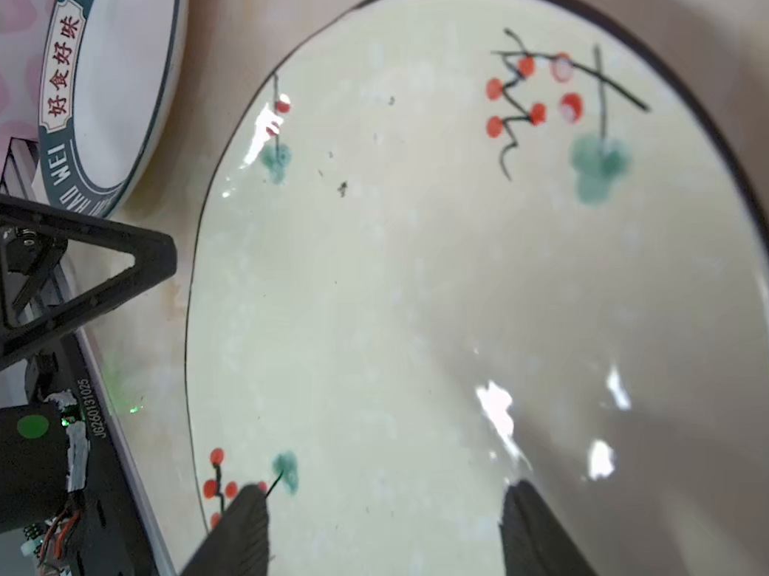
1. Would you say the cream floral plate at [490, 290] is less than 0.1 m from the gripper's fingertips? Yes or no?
yes
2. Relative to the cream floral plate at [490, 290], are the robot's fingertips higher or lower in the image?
lower
